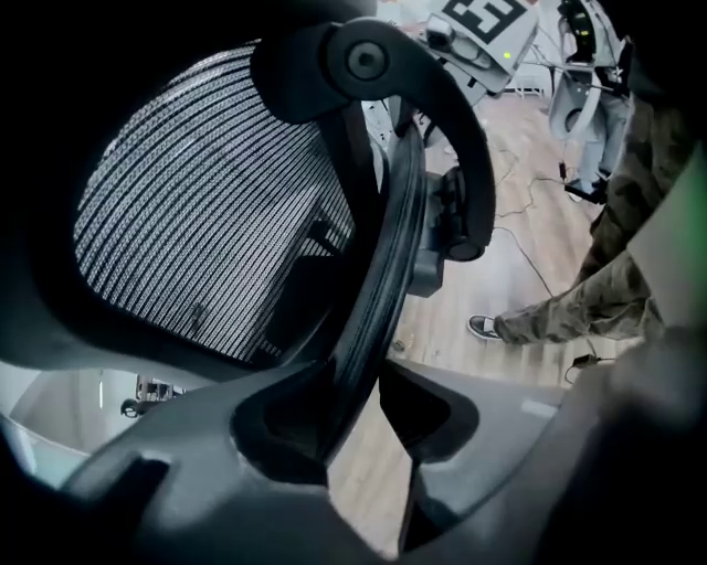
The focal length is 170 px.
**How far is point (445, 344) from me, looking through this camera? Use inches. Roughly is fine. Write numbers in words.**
Thirty inches.

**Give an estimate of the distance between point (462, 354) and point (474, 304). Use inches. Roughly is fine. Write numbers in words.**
Eleven inches.

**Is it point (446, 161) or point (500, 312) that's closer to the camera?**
Point (500, 312).

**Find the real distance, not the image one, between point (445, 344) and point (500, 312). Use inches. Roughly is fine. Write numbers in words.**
Thirteen inches.

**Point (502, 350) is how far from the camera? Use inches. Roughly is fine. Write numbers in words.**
Twenty-four inches.

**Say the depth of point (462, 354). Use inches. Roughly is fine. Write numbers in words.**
Twenty-eight inches.

